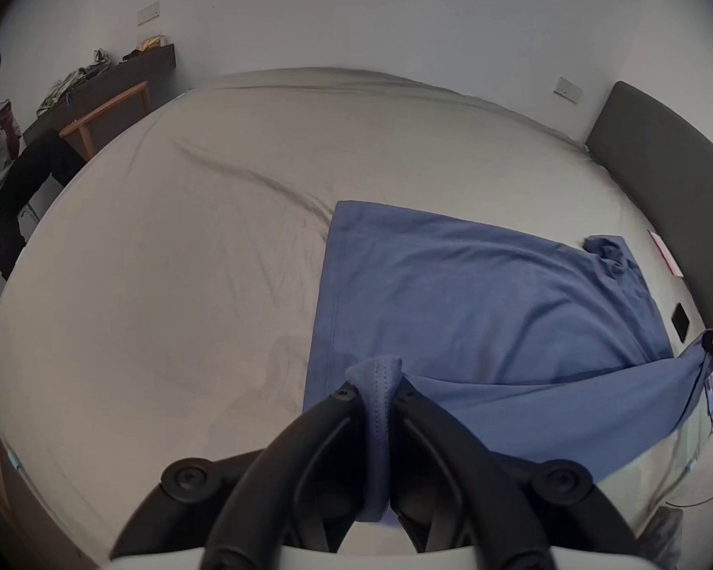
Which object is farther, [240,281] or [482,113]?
[482,113]

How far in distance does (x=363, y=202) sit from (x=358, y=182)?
0.050m

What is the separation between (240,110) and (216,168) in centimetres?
30.6

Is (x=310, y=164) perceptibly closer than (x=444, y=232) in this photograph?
No

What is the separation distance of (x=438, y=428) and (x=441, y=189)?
371 mm

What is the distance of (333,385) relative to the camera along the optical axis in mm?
194

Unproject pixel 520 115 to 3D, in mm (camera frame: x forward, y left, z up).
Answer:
(843, -773, 817)

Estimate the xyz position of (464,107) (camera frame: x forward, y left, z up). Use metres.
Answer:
(0.696, -0.380, 0.641)

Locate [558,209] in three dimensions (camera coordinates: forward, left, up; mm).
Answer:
(392, -418, 154)

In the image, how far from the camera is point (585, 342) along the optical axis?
0.732 ft

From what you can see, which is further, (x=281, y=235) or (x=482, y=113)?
(x=482, y=113)

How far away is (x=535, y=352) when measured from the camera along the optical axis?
0.218m

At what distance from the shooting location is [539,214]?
0.368 m

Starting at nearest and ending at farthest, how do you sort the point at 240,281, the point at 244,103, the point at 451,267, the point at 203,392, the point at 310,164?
the point at 203,392, the point at 240,281, the point at 451,267, the point at 310,164, the point at 244,103

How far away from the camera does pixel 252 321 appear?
21.9 centimetres

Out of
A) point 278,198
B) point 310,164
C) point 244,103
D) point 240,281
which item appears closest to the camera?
point 240,281

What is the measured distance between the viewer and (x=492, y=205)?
1.176 feet

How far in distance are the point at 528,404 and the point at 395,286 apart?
0.177 meters

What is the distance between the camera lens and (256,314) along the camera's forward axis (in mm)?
224

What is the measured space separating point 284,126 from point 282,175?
0.207 m

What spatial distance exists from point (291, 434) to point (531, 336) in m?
0.267

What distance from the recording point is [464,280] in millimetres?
267

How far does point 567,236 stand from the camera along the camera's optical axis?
1.130 ft
